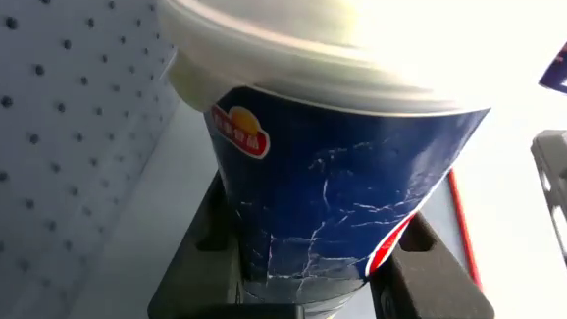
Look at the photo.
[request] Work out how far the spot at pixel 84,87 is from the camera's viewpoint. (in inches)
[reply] ~8.6 inches
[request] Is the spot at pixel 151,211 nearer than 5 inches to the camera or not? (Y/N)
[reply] N
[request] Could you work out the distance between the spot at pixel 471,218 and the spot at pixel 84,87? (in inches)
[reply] ~13.5 inches
